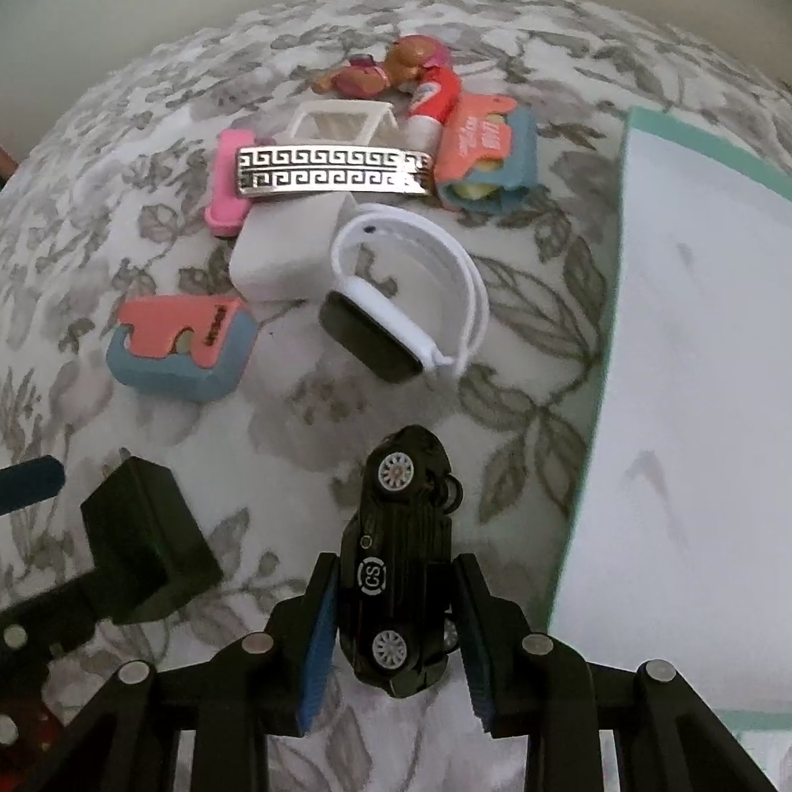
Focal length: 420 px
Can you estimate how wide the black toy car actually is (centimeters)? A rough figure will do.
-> 3cm
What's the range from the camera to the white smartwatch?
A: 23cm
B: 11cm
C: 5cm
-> B
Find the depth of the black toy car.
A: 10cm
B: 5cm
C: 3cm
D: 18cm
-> A
